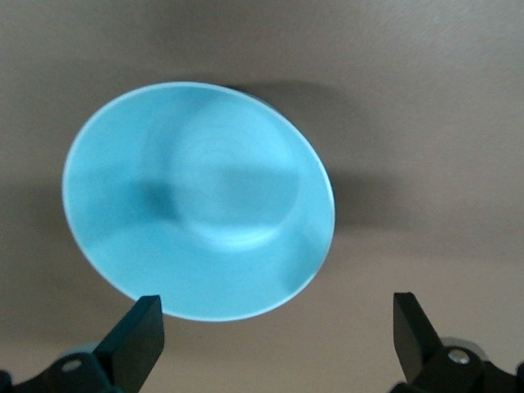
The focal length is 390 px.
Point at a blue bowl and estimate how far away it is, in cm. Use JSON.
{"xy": [199, 199], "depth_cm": 21.4}
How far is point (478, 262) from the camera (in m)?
0.227
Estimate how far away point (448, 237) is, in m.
0.221
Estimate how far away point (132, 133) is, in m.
0.190
